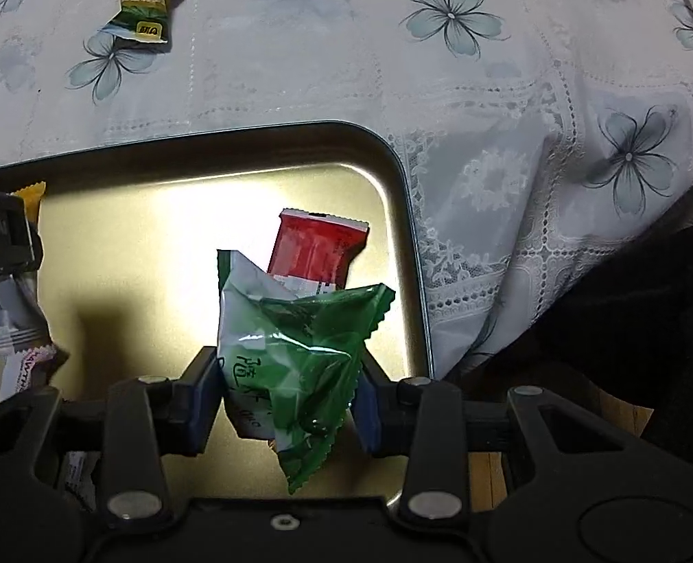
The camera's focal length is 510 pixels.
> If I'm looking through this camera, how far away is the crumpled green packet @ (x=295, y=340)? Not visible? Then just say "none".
The z-distance from the camera to the crumpled green packet @ (x=295, y=340) is 13.4cm.
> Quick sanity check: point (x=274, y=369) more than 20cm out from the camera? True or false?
False
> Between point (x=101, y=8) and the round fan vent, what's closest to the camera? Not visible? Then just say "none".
none
